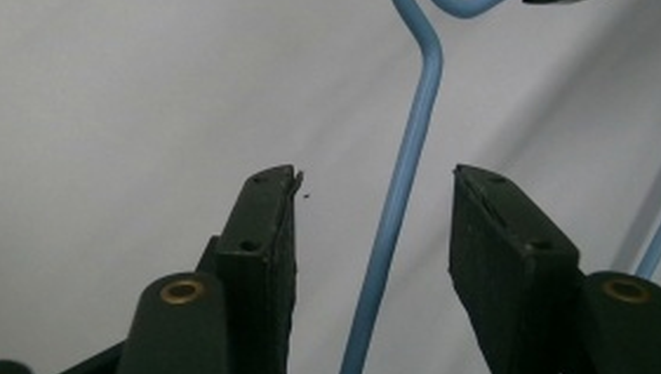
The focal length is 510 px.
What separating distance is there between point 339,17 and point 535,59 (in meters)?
0.076

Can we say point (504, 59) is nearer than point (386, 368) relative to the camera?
No

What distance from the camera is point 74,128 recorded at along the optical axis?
0.668 feet

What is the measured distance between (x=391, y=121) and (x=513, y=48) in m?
0.053

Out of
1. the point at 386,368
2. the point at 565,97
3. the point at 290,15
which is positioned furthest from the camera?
the point at 290,15

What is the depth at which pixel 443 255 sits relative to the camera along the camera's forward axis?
0.548ft

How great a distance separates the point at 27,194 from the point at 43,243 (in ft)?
0.076

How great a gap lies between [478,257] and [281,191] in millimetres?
36

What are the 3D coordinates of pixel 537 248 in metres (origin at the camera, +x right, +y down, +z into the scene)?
(0.029, 0.009, 0.073)

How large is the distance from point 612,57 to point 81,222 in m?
0.202

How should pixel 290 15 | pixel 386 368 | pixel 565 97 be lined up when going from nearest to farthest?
pixel 386 368 → pixel 565 97 → pixel 290 15

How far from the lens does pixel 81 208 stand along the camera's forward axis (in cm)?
19.1

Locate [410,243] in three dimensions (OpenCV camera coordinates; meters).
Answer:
(0.026, 0.019, 0.170)

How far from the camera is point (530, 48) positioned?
0.187 m

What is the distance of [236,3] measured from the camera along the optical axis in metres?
0.214

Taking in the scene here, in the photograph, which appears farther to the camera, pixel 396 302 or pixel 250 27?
pixel 250 27

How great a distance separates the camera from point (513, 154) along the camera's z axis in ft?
0.574

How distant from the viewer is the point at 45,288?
182 millimetres

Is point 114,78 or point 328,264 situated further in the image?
point 114,78

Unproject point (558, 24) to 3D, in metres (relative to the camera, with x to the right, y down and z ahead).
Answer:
(0.085, -0.060, 0.189)

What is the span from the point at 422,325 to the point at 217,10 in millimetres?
150

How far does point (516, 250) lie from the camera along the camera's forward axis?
0.074m

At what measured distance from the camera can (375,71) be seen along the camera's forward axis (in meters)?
0.193
